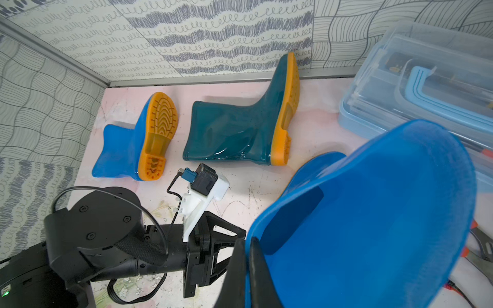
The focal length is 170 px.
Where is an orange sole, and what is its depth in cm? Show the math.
Position in the image: (161, 124)
Edge pixels: (151, 180), (166, 95)
Size in the image = sqrt((166 - 151)^2 + (180 - 95)^2) = 86 px
Physical size: about 22.8 cm
Depth = focal length * physical size / size in the image = 170 * 22.8 / 86 = 45.1 cm
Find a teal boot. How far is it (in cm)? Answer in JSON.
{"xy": [233, 133], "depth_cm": 40.7}
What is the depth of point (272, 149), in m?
0.350
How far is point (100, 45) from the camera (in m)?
0.494
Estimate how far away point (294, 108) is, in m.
0.388
